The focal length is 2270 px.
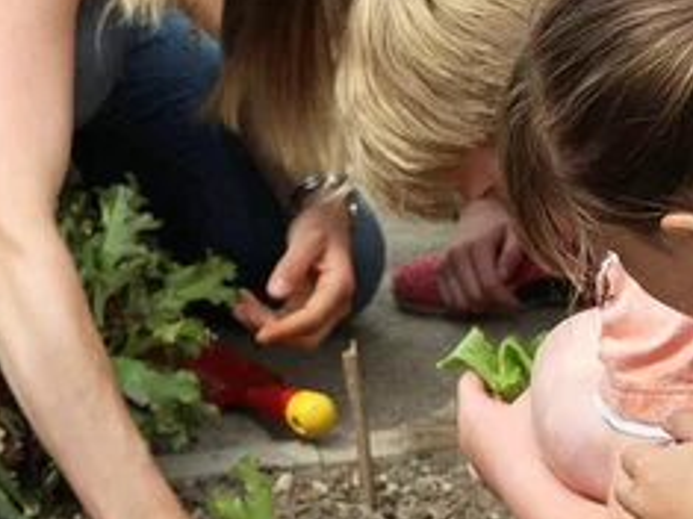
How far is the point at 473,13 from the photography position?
8.60 ft

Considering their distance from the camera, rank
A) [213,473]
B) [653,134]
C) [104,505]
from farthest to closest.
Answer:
[213,473], [104,505], [653,134]

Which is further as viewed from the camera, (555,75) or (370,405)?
(370,405)

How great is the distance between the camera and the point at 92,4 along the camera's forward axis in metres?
3.41

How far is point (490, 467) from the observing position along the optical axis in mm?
2959

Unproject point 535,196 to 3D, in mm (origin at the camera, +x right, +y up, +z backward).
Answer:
(181, 61, -2185)

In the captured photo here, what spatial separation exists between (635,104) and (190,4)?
1828 mm

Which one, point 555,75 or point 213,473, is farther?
point 213,473

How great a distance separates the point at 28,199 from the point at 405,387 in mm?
997

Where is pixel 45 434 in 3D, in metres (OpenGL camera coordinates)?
(-0.39, -0.23, -2.91)

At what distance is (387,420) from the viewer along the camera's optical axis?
11.9ft

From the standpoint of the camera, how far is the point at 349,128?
2.80 m

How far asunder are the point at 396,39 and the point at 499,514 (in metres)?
0.94

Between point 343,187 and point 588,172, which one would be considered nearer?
point 588,172

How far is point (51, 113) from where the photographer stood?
9.86 feet

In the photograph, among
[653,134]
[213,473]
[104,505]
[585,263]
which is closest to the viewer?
[653,134]

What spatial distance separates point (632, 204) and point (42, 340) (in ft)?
3.49

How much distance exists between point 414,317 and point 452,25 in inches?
55.2

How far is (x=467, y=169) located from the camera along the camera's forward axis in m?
2.74

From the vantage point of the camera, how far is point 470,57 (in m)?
2.63

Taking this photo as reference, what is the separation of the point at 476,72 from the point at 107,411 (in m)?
0.66

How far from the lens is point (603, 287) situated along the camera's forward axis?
8.98 feet

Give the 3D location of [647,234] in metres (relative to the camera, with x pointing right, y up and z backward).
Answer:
(0.27, 0.02, -2.07)
